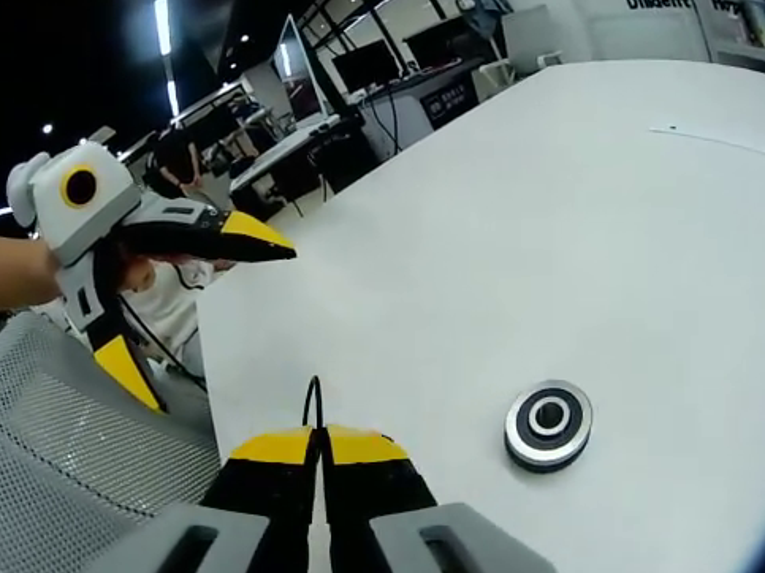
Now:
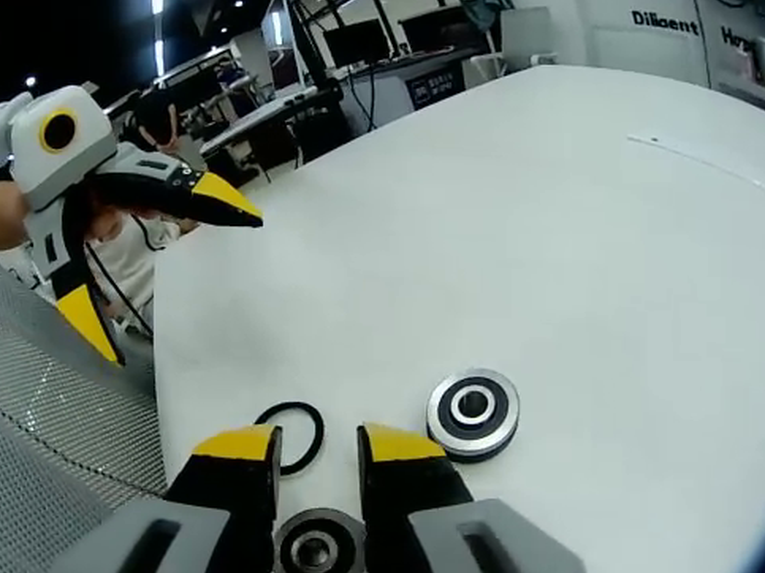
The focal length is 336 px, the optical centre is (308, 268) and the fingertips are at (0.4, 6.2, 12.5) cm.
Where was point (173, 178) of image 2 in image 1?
[200, 220]
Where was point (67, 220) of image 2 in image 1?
[98, 273]
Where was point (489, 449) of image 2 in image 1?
[563, 459]
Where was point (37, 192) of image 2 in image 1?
[65, 247]
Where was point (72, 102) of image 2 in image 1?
[89, 157]
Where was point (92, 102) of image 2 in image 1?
[110, 155]
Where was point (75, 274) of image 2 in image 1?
[110, 325]
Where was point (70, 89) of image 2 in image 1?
[86, 145]
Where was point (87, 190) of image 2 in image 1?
[116, 242]
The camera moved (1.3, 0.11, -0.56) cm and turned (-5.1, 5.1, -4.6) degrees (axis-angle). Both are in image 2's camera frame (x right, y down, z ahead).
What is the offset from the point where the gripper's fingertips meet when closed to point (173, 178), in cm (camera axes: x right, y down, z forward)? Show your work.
Match in image 1: (200, 220)
Lens distortion: too large to triangulate
Depth ≈ 19.4 cm
Right of the camera ≈ -8.5 cm
Down from the camera ≈ -5.7 cm
Offset = (right, down, depth) - fingertips = (-8.5, -5.7, 19.4) - (0.4, 6.2, 12.5) = (-8.9, -11.9, 6.9) cm
Would the fingertips close on that exact spot? no
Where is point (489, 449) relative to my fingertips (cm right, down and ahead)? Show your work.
Match in image 1: (563, 459)
Lens distortion: too large to triangulate
Depth ≈ 10.6 cm
Right of the camera ≈ 7.2 cm
Down from the camera ≈ 7.3 cm
Offset = (right, down, depth) - fingertips = (7.2, 7.3, 10.6) - (0.4, 6.2, 12.5) = (6.8, 1.1, -1.9) cm
Would the fingertips close on that exact spot? no
